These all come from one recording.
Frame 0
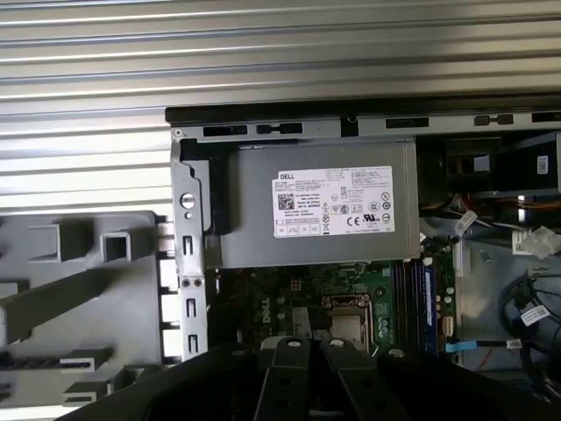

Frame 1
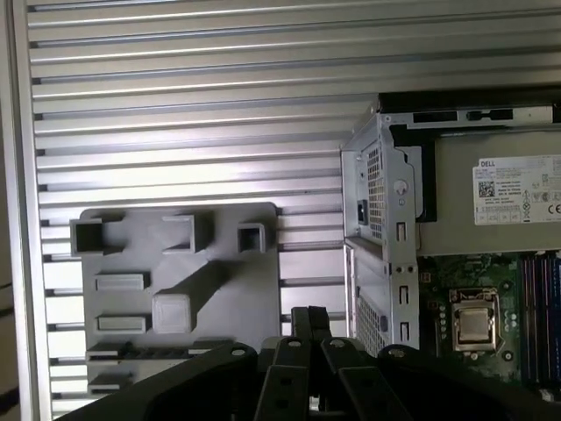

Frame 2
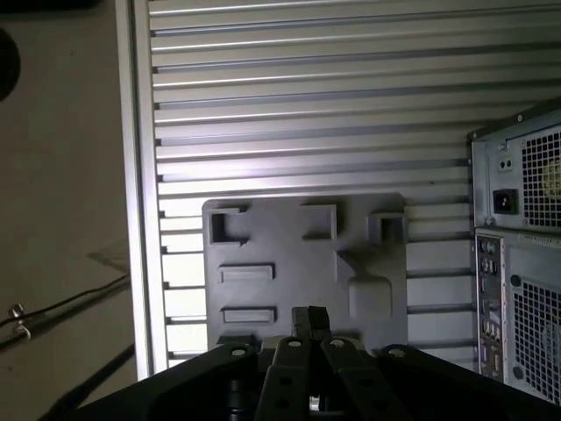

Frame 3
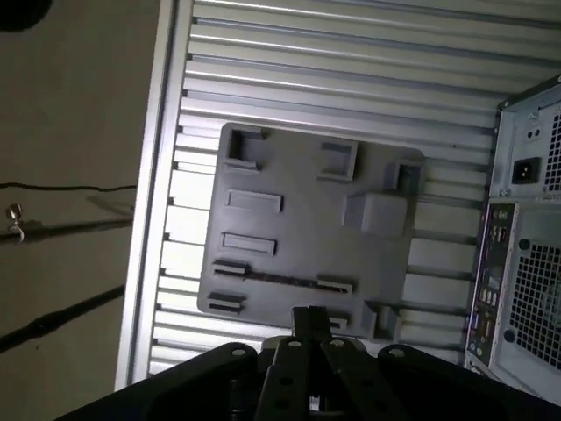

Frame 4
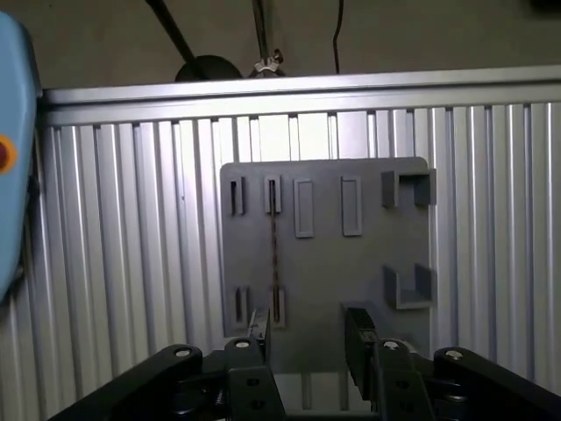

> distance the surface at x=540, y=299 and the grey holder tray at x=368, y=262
0.186 meters
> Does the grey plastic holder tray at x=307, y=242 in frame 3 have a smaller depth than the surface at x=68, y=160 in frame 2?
Yep
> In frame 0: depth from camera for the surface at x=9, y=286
0.364 meters
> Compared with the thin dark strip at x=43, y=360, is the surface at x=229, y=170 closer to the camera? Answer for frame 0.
Yep
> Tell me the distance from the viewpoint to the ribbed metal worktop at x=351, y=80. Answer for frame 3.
0.369 meters
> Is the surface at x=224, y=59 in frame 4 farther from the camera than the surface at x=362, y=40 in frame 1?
Yep
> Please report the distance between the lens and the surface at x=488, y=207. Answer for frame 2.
0.356 meters
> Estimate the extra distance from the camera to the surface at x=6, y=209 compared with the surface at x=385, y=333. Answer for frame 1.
0.187 meters
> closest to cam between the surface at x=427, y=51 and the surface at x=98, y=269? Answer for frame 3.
The surface at x=427, y=51
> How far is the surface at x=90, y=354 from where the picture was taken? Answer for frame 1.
0.359 meters
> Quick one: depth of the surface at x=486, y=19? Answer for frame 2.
0.361 meters
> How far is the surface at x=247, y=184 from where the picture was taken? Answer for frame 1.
0.378 meters
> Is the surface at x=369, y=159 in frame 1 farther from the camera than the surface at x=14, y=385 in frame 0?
Nope
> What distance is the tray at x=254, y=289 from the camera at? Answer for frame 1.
0.376 meters
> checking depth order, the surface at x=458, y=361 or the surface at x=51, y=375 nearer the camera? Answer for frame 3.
The surface at x=458, y=361
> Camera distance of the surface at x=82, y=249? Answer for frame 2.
1.172 meters
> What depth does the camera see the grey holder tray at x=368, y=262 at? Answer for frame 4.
0.347 meters
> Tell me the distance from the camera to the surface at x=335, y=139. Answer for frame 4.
0.349 meters
